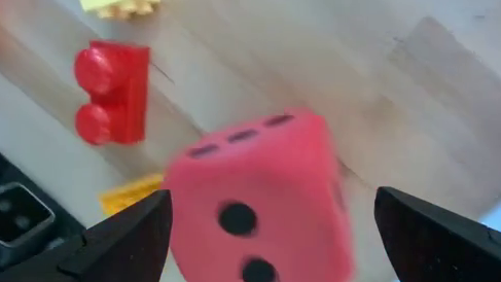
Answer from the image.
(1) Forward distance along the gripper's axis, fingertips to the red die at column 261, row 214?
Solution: 2.2 centimetres from the fingertips.
